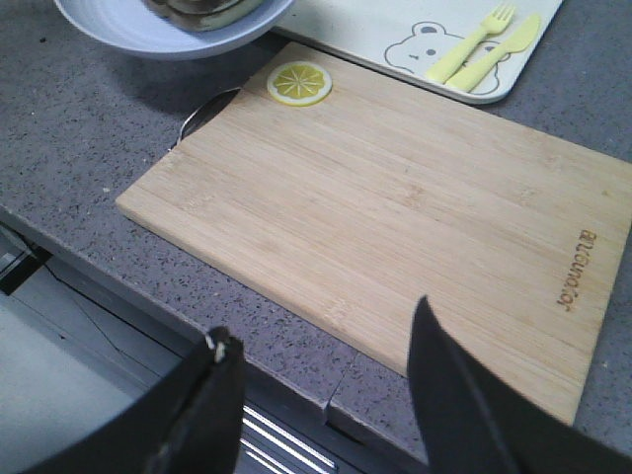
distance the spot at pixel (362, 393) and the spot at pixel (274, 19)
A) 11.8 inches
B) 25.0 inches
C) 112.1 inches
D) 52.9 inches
A)
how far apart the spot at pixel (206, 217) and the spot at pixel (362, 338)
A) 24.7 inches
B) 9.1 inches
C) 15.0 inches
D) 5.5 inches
D)
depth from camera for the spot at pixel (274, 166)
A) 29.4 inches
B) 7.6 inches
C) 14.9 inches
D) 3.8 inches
C)
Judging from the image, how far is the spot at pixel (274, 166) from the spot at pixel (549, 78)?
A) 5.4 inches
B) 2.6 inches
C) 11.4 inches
C)
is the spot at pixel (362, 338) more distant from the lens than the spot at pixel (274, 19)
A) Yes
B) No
B)
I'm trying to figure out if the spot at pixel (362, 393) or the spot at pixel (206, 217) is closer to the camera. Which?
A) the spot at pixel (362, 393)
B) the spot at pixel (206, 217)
A)
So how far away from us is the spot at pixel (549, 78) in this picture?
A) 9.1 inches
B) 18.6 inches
B)
